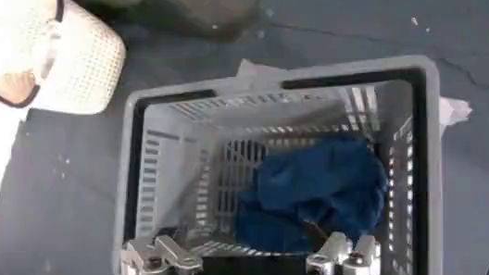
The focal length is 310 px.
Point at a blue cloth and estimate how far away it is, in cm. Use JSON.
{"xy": [347, 187], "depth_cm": 36.6}
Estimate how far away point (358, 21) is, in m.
0.395
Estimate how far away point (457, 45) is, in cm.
34.3
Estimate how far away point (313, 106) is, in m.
0.325
